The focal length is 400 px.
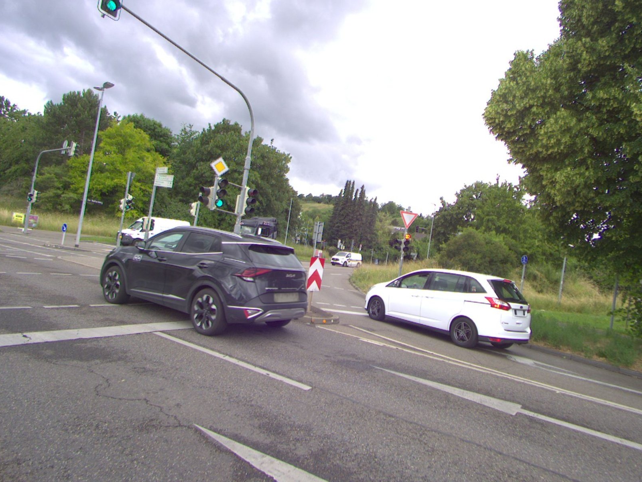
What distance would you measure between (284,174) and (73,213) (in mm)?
29825

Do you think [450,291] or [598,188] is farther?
[598,188]

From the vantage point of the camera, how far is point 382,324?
32.6 ft

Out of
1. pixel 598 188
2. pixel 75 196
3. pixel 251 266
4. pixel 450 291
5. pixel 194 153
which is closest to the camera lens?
pixel 251 266

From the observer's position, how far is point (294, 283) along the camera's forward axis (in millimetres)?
6081

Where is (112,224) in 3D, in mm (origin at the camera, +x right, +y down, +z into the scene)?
(-23244, -1767, 45601)

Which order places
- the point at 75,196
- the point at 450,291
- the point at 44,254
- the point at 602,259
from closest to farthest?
the point at 450,291, the point at 602,259, the point at 44,254, the point at 75,196

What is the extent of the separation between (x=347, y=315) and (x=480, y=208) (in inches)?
1167

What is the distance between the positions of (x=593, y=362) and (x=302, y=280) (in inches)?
299

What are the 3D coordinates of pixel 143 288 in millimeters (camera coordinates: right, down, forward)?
(-3153, 813, 7188)

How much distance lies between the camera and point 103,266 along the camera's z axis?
1374 cm

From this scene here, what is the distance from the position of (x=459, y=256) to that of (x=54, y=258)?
22.2m

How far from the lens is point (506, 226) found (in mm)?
32202

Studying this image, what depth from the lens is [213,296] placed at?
20.5ft

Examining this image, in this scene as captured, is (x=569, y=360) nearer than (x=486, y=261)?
Yes

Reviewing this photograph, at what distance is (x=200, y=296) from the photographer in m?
6.29

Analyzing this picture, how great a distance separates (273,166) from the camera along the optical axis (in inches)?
2411

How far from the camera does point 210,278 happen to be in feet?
20.1

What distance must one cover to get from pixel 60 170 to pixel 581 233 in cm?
5045

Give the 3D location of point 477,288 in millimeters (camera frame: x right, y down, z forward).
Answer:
(3513, 1023, 8697)

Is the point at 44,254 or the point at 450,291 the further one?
the point at 44,254

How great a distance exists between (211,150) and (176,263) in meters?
53.1

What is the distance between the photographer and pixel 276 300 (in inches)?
230
